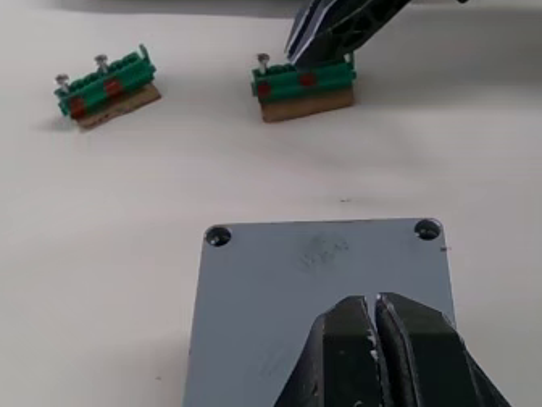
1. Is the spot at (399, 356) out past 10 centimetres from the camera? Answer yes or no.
No
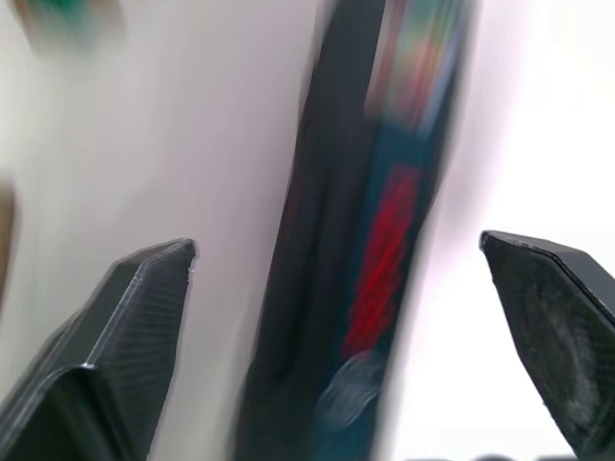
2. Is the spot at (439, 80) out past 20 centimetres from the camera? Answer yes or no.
No
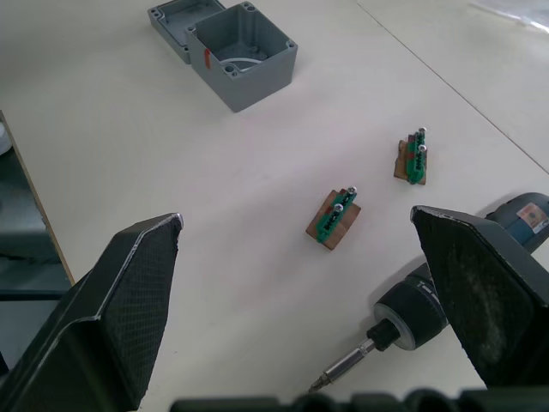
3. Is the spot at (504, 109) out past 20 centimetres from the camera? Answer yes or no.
Yes
